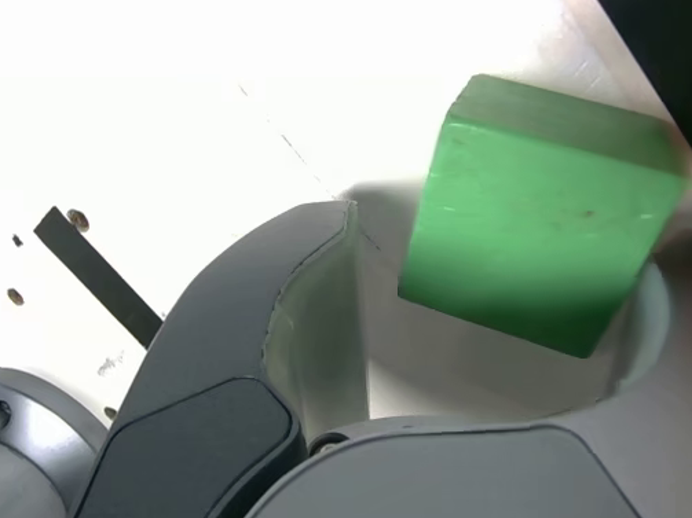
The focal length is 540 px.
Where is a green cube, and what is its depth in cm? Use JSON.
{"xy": [539, 227], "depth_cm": 9.6}
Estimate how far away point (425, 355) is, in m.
0.17
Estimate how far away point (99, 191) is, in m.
0.18
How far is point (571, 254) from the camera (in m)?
0.10
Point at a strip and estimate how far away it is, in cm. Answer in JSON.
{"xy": [99, 276], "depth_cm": 20.2}
